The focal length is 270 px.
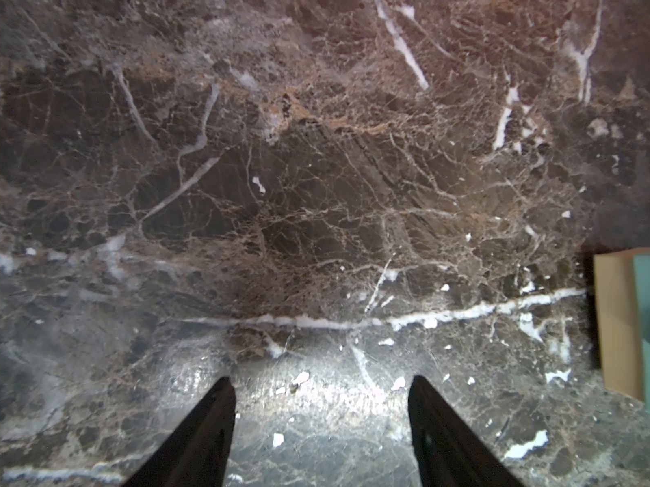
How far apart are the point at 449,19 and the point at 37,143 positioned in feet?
0.726

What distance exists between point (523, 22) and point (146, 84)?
0.720 feet

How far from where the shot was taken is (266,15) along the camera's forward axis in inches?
5.42

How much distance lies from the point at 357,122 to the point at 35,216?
15.9cm

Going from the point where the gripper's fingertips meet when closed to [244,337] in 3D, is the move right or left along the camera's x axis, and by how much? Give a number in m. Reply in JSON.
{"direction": "left", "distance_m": 0.039}

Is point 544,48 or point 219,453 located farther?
point 544,48

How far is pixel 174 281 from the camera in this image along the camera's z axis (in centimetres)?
13.1

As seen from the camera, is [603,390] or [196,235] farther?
[603,390]

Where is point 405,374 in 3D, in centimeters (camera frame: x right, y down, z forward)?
(4.4, 6.9, 15.5)

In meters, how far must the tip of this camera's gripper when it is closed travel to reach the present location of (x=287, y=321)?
0.050

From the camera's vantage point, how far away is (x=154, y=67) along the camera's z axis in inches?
5.03

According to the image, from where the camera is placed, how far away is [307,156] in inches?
5.63

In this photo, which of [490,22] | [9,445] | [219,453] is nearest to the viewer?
[219,453]

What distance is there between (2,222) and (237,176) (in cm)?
10.3

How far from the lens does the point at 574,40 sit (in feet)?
0.577

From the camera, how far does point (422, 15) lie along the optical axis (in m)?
0.155

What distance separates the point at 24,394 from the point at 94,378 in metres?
0.028

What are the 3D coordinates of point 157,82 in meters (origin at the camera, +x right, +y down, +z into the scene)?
(-0.081, -0.073, 0.128)

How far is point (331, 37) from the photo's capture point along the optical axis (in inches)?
5.69

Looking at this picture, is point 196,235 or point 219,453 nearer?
point 219,453

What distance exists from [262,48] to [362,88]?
0.184 ft

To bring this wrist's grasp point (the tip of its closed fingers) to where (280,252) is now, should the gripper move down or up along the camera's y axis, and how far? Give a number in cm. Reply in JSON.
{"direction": "up", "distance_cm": 4.4}

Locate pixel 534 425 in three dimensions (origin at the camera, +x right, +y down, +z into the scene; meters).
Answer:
(0.127, 0.104, 0.172)

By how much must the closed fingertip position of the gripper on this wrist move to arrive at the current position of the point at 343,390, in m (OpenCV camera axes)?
(0.012, 0.025, 0.052)

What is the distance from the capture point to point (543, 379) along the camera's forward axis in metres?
0.173

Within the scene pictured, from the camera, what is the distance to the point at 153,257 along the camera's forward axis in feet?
0.423

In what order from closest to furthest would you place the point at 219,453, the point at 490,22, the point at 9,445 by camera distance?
the point at 219,453 → the point at 9,445 → the point at 490,22
